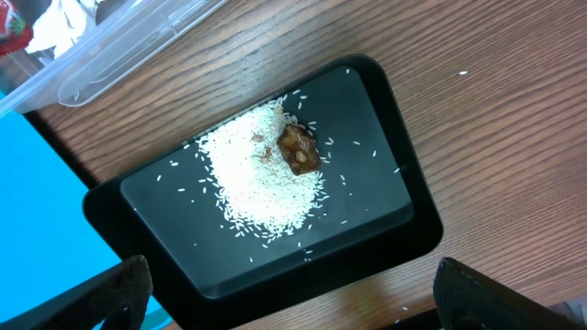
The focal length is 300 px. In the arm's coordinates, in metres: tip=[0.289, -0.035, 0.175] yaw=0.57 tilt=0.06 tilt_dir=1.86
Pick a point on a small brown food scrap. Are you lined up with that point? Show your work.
Small brown food scrap: at (296, 143)
Going straight down, the gripper lands at: (288, 134)
Offset right in the picture ≈ 0.006 m
Offset up in the picture ≈ -0.007 m
Picture right, in the arm's axes = (cos(yaw), sin(yaw)) = (cos(0.57), sin(0.57)) = (0.842, 0.540)
Picture up, in the arm's axes = (-sin(yaw), cos(yaw)) = (-0.540, 0.842)
Move = offset right · picture right + offset up · picture up = 0.006 · (0.842, 0.540) + (-0.007) · (-0.540, 0.842) = (0.009, -0.003) m
Target = tip + move = (0.289, -0.035) + (0.009, -0.003) = (0.298, -0.038) m
Length of the move = √(0.009² + (-0.003)²) = 0.009 m
Lined up (within 0.02 m)? 0.009 < 0.02, so yes
